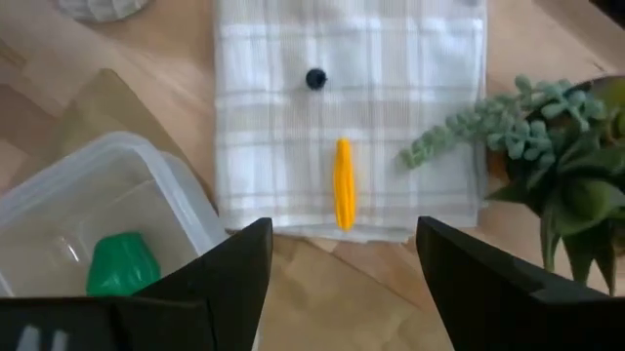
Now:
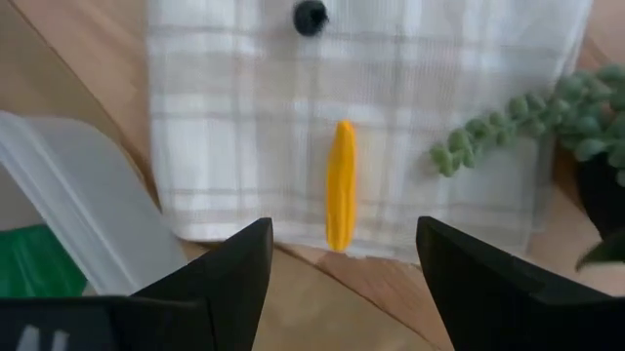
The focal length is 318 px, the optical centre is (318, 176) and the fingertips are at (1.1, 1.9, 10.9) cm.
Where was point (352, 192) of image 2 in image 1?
[351, 188]
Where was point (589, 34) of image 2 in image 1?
[488, 74]
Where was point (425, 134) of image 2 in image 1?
[394, 144]
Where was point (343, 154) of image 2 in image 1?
[343, 162]
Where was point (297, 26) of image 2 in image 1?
[308, 85]
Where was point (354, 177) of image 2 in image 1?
[351, 177]
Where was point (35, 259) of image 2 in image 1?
[133, 255]
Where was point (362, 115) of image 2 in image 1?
[353, 135]
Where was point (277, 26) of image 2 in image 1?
[296, 86]
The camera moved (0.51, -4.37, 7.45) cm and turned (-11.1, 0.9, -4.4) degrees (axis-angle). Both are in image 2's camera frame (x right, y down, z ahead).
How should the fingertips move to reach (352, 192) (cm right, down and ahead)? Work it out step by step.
Match in image 1: (351, 188)
Lens distortion: small
Without the rotation = (351, 188) rotated by (11.1, -0.9, 4.4) degrees = (348, 128)
Shift in y = 128 − 192 = -64 px
Pixels from centre = 128 − 176 = -48 px
Depth = (focal length × move down − pixels from centre × move ahead) / shift = (318 × (-4.37) − (-48) × 7.45) / (-64) = (-1389.66 − (-357.6)) / (-64) = -1032.06 / (-64) = 16.1 cm
Right of the camera = (x − centre x) × depth / focal length = (352 − 318) × 16.1 / 318 = 1.7 cm
Down from the camera = (y − centre y) × depth / focal length = (192 − 176) × 16.1 / 318 = 0.8 cm
Offset = (right, down, depth) − fingertips = (1.7, 0.8, 16.1) − (1.1, 1.9, 10.9) = (0.6, -1.1, 5.2) cm
If I closed now, would that point be between the fingertips? no
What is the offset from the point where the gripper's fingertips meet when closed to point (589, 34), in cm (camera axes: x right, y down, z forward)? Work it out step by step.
Match in image 1: (488, 74)
Lens distortion: small
Without the rotation = (488, 74) rotated by (11.1, -0.9, 4.4) degrees = (506, 17)
Shift in x = 506 − 589 = -83 px
Pixels from centre = 506 − 318 = 188 px
Depth = (focal length × move right − pixels from centre × move ahead) / shift = (318 × 0.51 − 188 × 7.45) / (-83) = (162.18 − 1400.6) / (-83) = -1238.42 / (-83) = 14.9 cm
Right of the camera ≈ 12.9 cm
Down from the camera ≈ -6.8 cm
Offset = (right, down, depth) − fingertips = (12.9, -6.8, 14.9) − (1.1, 1.9, 10.9) = (11.8, -8.7, 4.0) cm
If I closed now, would that point be between the fingertips? no
